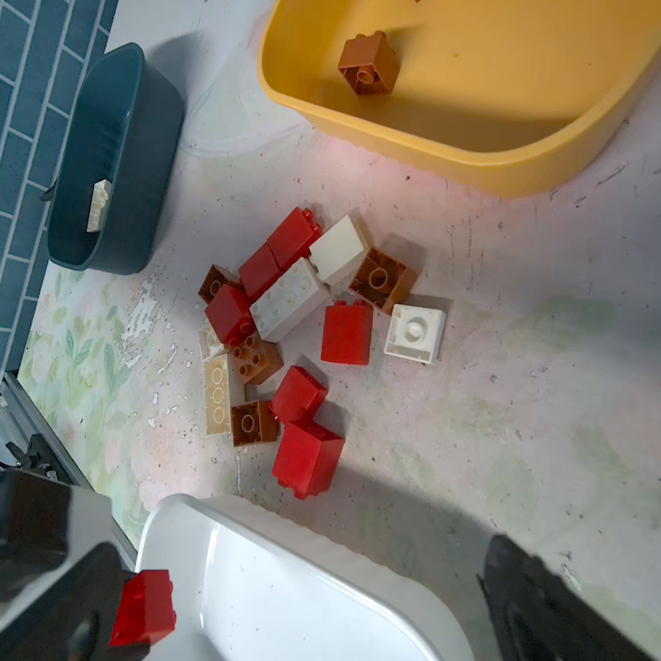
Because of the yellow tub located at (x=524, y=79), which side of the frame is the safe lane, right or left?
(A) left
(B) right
A
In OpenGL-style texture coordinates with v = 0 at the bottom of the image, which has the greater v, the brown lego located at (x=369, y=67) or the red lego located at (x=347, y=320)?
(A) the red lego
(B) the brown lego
B
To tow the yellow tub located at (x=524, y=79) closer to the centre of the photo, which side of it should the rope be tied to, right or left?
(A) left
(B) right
A
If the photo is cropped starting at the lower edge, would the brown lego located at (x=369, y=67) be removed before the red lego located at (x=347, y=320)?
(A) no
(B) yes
A
